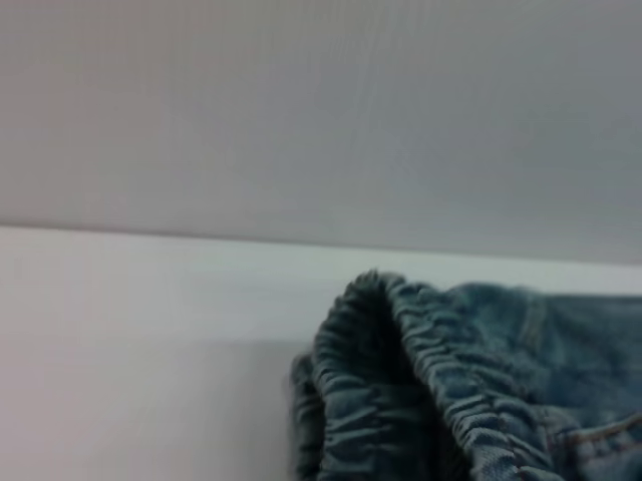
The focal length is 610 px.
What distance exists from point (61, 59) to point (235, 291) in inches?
5.32

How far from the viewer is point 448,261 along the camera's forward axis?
36.2 centimetres

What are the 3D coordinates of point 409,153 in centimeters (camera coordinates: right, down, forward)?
(5.1, -4.8, 32.5)

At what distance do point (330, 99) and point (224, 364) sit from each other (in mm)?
137

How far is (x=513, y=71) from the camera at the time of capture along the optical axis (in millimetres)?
297

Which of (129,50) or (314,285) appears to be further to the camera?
(314,285)

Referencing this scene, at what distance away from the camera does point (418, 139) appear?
0.319 m

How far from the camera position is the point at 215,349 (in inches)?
11.26

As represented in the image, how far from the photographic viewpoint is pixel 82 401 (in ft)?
0.849

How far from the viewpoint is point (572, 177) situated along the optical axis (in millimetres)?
344

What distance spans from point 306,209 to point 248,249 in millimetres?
40

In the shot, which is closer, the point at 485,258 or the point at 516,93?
the point at 516,93

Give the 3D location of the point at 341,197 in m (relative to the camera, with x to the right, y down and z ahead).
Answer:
(0.015, -0.026, 0.342)

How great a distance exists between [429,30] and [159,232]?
0.181 m

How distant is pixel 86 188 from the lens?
327 millimetres

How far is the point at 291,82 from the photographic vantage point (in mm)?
292

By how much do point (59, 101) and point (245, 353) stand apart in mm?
148

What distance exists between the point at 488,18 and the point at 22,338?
0.838 ft

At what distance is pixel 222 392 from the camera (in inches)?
10.58

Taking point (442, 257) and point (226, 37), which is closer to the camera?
point (226, 37)

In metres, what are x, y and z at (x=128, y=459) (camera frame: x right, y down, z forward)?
(-0.073, 0.084, 0.242)
